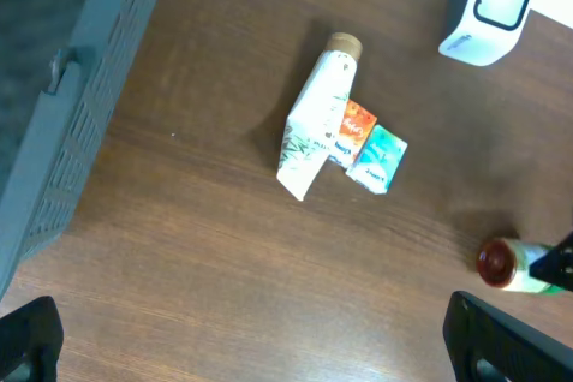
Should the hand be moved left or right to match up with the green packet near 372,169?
right

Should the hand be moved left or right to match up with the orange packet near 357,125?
right

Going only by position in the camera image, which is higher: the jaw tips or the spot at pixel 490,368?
the jaw tips

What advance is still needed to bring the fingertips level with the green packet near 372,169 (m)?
~0.373 metres

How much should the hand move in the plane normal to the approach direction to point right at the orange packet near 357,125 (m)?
0.127 metres right and 0.085 metres down

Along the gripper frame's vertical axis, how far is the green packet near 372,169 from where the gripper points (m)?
0.133 metres down

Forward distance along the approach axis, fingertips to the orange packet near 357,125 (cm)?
~40.3 centimetres

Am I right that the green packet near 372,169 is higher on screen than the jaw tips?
yes

